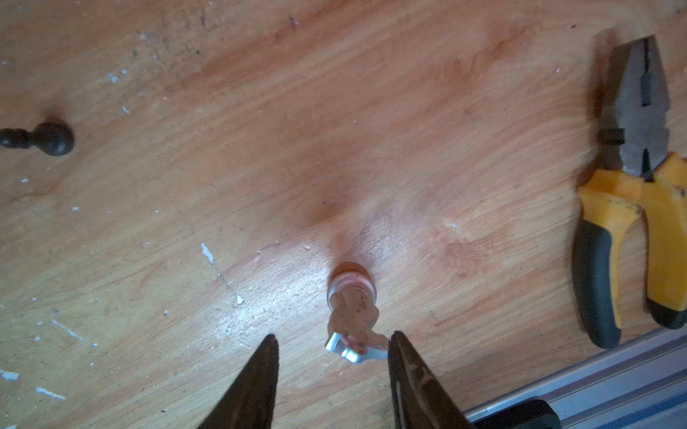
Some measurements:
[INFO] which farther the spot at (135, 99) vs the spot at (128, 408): the spot at (128, 408)
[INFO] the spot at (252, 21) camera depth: 11.9 cm
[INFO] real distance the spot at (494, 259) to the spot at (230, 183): 16.5 cm
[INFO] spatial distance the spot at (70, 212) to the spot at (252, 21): 14.1 cm
